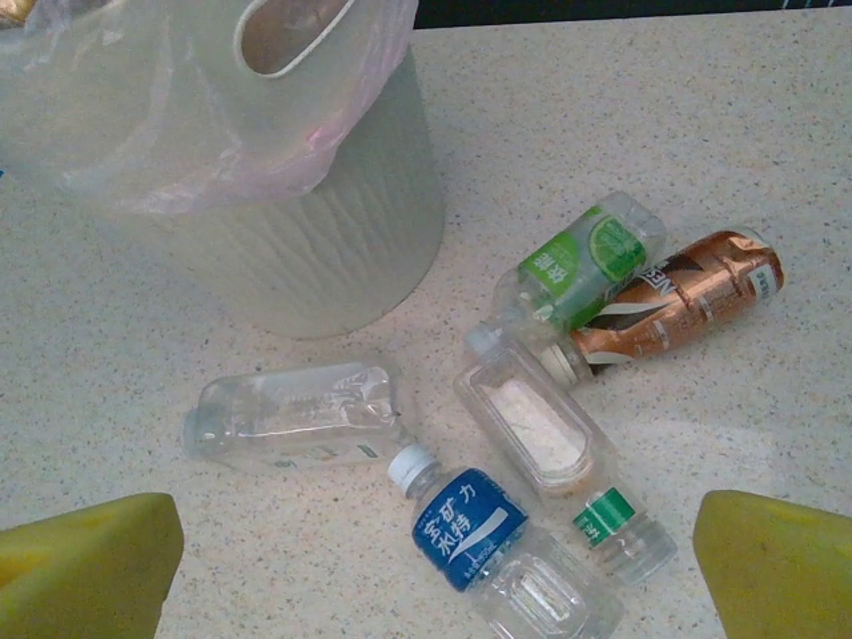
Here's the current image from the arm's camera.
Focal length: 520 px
**Question:** The gripper is over the blue-labelled bottle at [467, 530] and must go to the loose bag liner at [268, 147]. Which way across the image should it move, left or right?
**Answer:** left

**Question:** Trimming the picture strip by strip from its top, does the blue-labelled bottle at [467, 530] survive longer than the green-labelled bottle at [586, 261]?
**Answer:** yes

**Question:** If you reflected this image in a mirror held along its bottom edge, would the reflection show the loose bag liner at [268, 147] to the left or right of the green-capped bottle at [539, 433]?
**Answer:** left

**Question:** If the image were displayed upside down on a monitor, which of the copper-labelled bottle at [684, 298] or the blue-labelled bottle at [467, 530] would a viewer see further up the screen?
**Answer:** the blue-labelled bottle

**Question:** If the copper-labelled bottle at [684, 298] were stacked directly on top of the blue-labelled bottle at [467, 530], which way would the copper-labelled bottle at [684, 298] have to shift sideways in the image: right or left?
**Answer:** left

**Question:** To stretch a string straight from the camera to one object, which needs the shorter string, the green-labelled bottle at [586, 261] or the loose bag liner at [268, 147]?
**Answer:** the loose bag liner

